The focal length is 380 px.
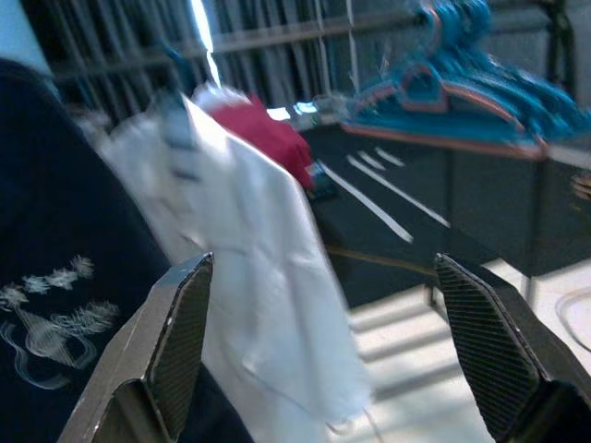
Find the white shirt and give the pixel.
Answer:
[248,249]

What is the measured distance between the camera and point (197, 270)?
0.094 metres

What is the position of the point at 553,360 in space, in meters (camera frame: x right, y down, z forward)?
(0.048, 0.026, 0.070)

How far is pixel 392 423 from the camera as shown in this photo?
83.6 cm

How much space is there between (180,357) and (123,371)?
0.012 m

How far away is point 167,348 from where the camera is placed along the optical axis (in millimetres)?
73

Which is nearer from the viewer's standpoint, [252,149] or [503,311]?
[503,311]

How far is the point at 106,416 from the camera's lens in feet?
0.205

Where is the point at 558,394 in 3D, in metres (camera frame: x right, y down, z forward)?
(0.046, 0.031, 0.066)

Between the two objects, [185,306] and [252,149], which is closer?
[185,306]

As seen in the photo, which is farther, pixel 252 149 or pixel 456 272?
pixel 252 149

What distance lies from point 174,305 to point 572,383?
0.077 meters

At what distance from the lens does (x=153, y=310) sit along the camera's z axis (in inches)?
3.19

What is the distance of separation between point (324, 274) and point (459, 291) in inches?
12.95

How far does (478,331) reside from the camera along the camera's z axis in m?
0.086

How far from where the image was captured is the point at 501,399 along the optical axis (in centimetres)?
7.6

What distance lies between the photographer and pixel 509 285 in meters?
0.092

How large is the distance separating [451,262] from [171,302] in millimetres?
72
